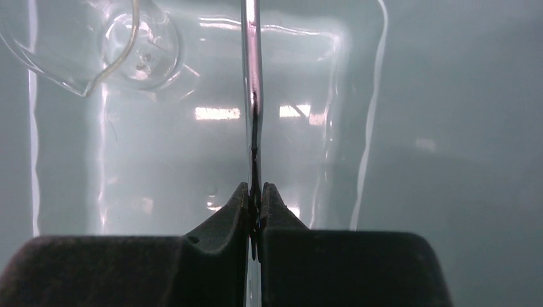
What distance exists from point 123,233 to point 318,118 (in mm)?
160

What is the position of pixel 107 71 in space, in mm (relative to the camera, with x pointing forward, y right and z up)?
(178, -106, 55)

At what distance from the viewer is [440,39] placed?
18.6 centimetres

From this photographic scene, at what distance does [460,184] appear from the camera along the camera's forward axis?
0.205m

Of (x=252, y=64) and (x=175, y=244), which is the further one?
(x=252, y=64)

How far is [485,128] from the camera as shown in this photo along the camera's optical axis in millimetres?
199

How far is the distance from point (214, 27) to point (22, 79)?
13.3cm

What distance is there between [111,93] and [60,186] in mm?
78

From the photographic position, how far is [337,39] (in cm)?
17.9

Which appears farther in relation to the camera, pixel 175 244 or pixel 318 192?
pixel 318 192

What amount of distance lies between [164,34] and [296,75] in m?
0.087

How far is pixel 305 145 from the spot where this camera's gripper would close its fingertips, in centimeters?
5.9

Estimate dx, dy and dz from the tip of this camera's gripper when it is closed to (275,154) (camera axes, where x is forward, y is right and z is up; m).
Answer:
(0.044, 0.010, 0.019)

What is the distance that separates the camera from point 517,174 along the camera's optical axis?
0.677ft

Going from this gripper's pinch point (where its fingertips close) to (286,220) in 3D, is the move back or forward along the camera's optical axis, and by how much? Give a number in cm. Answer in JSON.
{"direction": "back", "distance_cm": 5.9}

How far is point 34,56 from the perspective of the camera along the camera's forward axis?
0.180 m

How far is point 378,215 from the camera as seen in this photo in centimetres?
20.3

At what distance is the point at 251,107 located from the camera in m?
0.186

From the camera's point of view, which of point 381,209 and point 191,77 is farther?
point 381,209

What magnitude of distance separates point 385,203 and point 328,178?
0.048 meters

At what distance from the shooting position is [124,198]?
19.3 cm

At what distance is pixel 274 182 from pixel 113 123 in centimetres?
11.6

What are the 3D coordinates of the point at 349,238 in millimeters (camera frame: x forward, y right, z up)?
(33, 9, -10)

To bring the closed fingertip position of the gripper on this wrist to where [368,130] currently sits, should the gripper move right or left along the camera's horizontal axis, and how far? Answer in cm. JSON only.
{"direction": "right", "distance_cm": 7.4}

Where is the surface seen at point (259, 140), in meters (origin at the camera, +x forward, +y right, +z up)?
(0.191, -0.009, 0.011)
